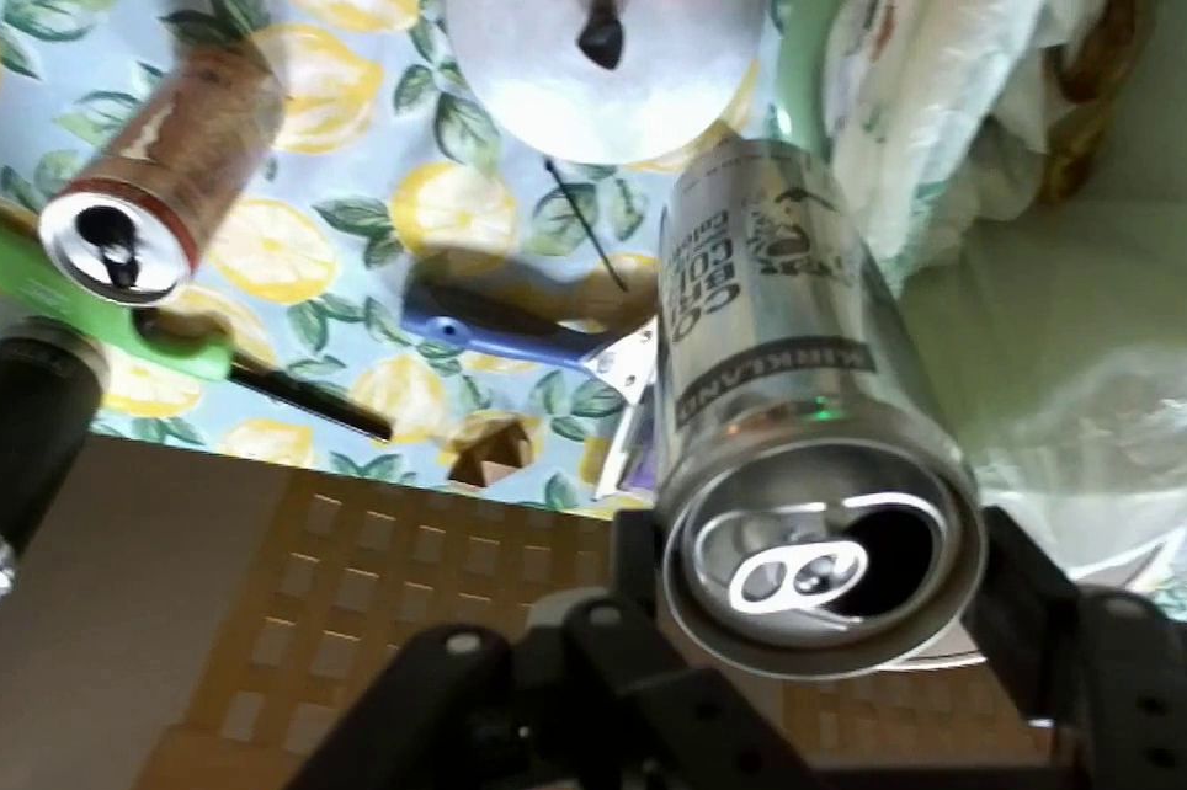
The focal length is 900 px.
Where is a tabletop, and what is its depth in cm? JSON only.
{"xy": [328, 276], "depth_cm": 56.4}
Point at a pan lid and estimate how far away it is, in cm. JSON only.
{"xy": [606, 97], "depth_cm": 46.5}
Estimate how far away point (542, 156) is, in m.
0.512
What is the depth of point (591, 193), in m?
0.528
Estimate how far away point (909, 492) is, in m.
0.144
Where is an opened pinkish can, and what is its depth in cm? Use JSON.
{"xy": [182, 155], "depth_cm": 38.9}
